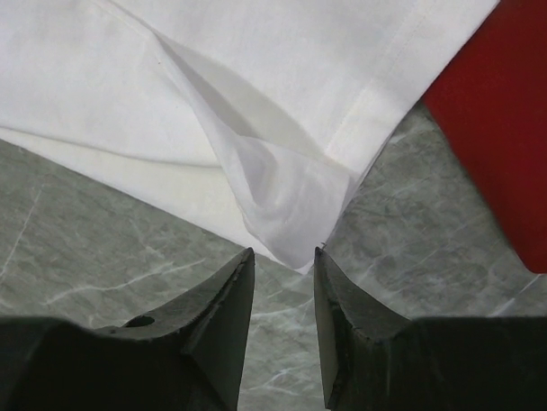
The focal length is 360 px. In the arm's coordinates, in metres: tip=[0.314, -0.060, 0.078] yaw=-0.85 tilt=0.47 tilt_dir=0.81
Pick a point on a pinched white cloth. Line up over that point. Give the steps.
Pinched white cloth: pixel (243, 116)
Where the gripper would land: (288, 221)
Gap right in the image ≈ -0.027 m
Gap up in the image ≈ 0.049 m
Image right, in the arm's axes = (cos(yaw), sin(yaw)) = (cos(-0.85), sin(-0.85)) = (0.660, -0.751)
Image up, in the arm's axes = (-sin(yaw), cos(yaw)) = (0.751, 0.660)
Move = gap right × image right + gap up × image up = -0.027 × (0.660, -0.751) + 0.049 × (0.751, 0.660) = (0.019, 0.053) m
Goal = tip + move = (0.314, -0.060) + (0.019, 0.053) = (0.333, -0.007) m
Length of the move = √(0.019² + 0.053²) = 0.056 m
Already lined up (within 0.02 m)? 0.056 ≥ 0.02, so no
